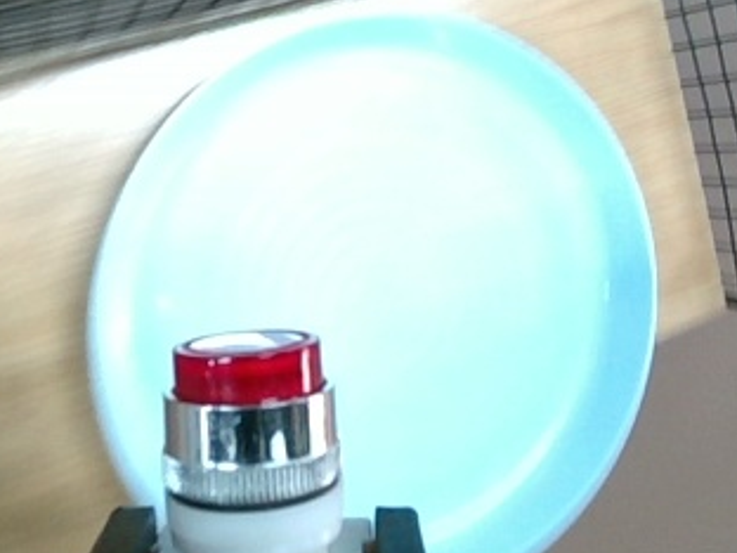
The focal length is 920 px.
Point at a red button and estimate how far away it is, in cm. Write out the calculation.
Location: (249, 367)
Edge pixels: (175, 368), (320, 368)
Span in pixels = 320 - 175 = 145 px
Actual span ≈ 2.3 cm
Distance = focal length * actual span / span in pixels = 920 * 2.3 / 145 = 14.6 cm
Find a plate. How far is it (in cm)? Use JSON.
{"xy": [400, 190], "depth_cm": 30.4}
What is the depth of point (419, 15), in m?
0.289
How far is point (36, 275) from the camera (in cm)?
27.1
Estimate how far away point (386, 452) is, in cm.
30.7
